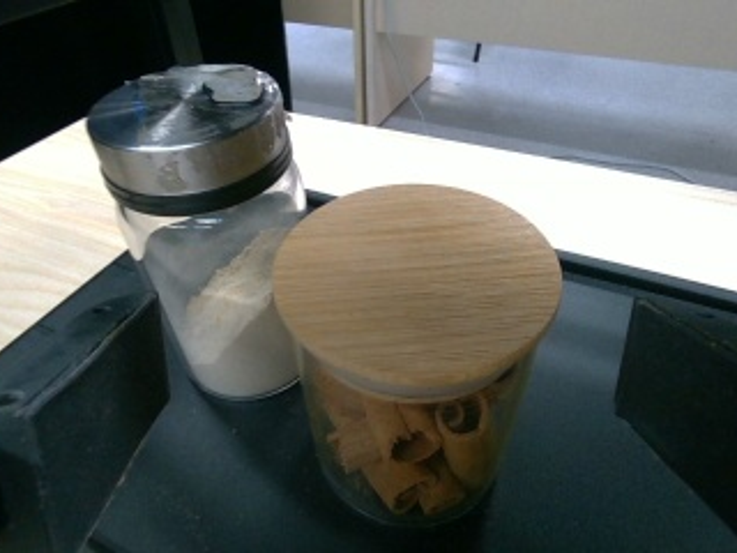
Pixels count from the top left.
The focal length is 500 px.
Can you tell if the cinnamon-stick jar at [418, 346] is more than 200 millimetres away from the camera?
Nope
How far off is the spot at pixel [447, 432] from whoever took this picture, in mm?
116 millimetres.
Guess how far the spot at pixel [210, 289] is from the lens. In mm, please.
I'd say 143 millimetres.
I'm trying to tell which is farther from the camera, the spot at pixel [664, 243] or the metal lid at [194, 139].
The spot at pixel [664, 243] is deeper.
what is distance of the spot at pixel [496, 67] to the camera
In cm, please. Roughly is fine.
About 215 centimetres from the camera.
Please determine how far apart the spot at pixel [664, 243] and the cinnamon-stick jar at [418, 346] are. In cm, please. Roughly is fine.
23 centimetres or so.
